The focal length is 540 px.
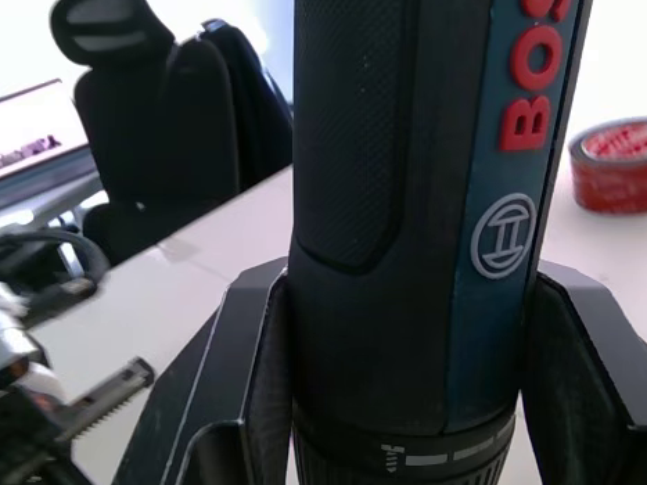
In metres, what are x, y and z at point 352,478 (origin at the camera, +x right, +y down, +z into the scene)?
(0.005, 0.037, 0.083)

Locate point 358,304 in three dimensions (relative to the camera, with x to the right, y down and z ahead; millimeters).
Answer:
(5, 8, 71)

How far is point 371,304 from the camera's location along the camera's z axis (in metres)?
0.070

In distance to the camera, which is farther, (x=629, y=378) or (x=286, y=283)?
(x=286, y=283)

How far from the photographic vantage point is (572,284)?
0.242 ft

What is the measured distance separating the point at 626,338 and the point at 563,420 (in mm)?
13

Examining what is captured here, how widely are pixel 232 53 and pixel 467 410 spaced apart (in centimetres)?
102.6

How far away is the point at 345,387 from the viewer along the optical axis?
77 millimetres

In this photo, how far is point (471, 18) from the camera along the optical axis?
5.6cm

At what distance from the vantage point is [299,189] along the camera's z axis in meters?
0.075

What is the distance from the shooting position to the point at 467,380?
0.074 meters

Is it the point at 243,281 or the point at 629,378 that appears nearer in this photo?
the point at 629,378

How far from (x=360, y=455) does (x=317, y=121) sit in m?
0.049

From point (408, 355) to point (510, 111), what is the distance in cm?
3.3

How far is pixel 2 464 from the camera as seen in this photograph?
0.178m

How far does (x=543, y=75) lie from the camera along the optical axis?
61 millimetres

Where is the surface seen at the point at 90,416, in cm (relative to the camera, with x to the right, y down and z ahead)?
(-8.5, 6.4, 20.0)

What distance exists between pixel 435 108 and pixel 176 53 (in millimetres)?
1080

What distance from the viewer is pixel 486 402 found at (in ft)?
0.252

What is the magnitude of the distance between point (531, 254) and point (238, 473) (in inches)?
1.79

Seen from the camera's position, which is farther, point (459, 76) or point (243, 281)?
point (243, 281)
